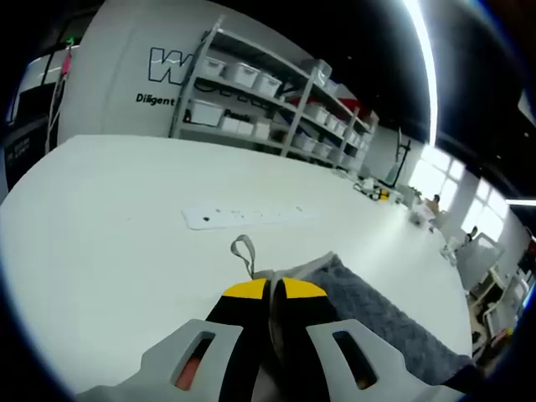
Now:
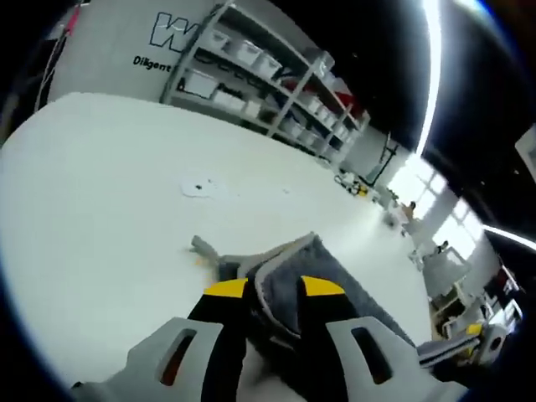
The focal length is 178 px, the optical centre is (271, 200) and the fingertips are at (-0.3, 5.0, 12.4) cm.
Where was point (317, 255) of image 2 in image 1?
[337, 274]
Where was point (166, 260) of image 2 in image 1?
[174, 292]
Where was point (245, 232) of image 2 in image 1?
[258, 258]
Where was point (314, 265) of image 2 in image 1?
[332, 283]
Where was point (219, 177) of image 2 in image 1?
[229, 206]
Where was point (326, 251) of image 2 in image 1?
[346, 269]
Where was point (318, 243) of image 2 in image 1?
[337, 262]
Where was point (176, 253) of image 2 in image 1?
[184, 285]
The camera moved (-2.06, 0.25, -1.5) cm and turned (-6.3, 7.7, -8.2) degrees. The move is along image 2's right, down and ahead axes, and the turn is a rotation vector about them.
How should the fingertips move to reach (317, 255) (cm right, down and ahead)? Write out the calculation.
Same point in image 1: (337, 274)
Lens distortion: too large to triangulate
Depth by eye ≈ 23.7 cm
Right of the camera ≈ 6.6 cm
Down from the camera ≈ 7.8 cm
From the fingertips = (right, down, depth) − fingertips = (6.6, 7.8, 23.7) − (-0.3, 5.0, 12.4) = (6.9, 2.8, 11.3) cm
Between the fingers? no
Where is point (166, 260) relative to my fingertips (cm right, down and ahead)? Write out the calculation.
Same point in image 1: (174, 292)
Lens distortion: too large to triangulate
Depth by eye ≈ 13.8 cm
Right of the camera ≈ -9.8 cm
Down from the camera ≈ 5.7 cm
From the fingertips = (right, down, depth) − fingertips = (-9.8, 5.7, 13.8) − (-0.3, 5.0, 12.4) = (-9.5, 0.7, 1.4) cm
Between the fingers? no
